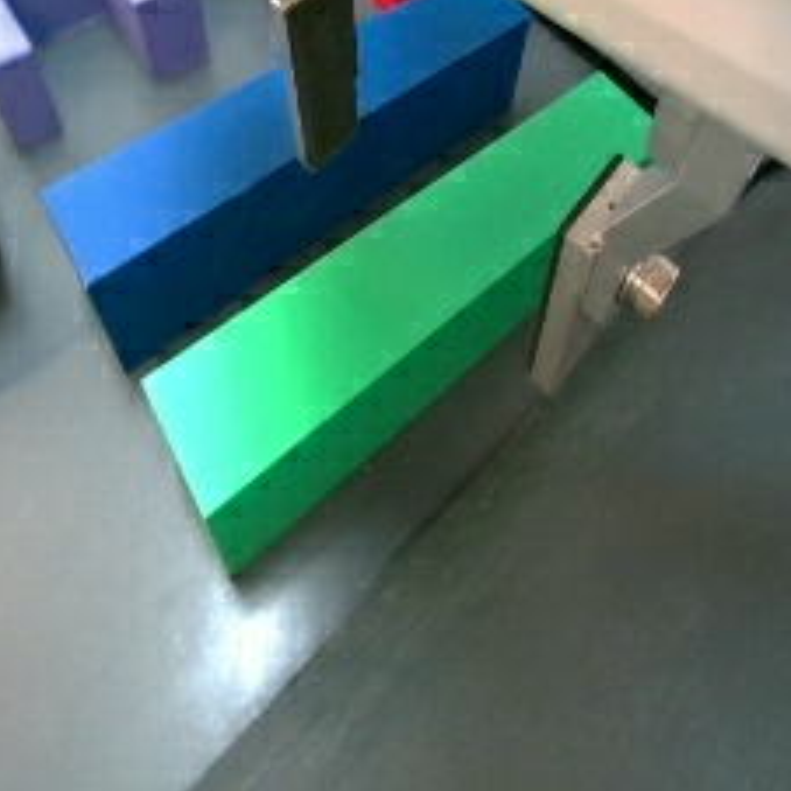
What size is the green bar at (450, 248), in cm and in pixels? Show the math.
True size ≈ 19.7 cm
Edge pixels: (187, 479), (625, 96)
Apparent size = sqrt((625 - 187)^2 + (479 - 96)^2) = 582 px
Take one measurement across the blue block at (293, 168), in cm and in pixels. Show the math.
True size ≈ 19.3 cm
Edge pixels: (83, 279), (520, 51)
Apparent size = sqrt((520 - 83)^2 + (279 - 51)^2) = 493 px
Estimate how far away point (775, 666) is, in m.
0.09
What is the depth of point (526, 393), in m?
0.20
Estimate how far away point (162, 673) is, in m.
0.15
